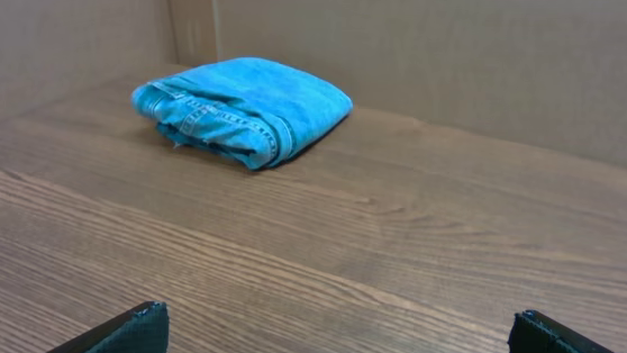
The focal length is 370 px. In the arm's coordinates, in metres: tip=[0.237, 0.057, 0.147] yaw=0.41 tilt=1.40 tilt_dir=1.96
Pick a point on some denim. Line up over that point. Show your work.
Denim: pixel (243, 108)
Where the gripper would land: below the picture
Error right in the picture ≈ -0.105 m
Error up in the picture ≈ 0.349 m
Picture right, in the arm's axes = (cos(yaw), sin(yaw)) = (cos(0.41), sin(0.41)) = (0.917, 0.399)
Picture up, in the arm's axes = (-sin(yaw), cos(yaw)) = (-0.399, 0.917)
Move = error right × picture right + error up × picture up = -0.105 × (0.917, 0.399) + 0.349 × (-0.399, 0.917) = (-0.236, 0.278) m
New position = tip + move = (0.237, 0.057) + (-0.236, 0.278) = (0.001, 0.335) m
Length of the move = √((-0.236)² + 0.278²) = 0.365 m
Lined up already (within 0.02 m)? 0.365 ≥ 0.02, so no
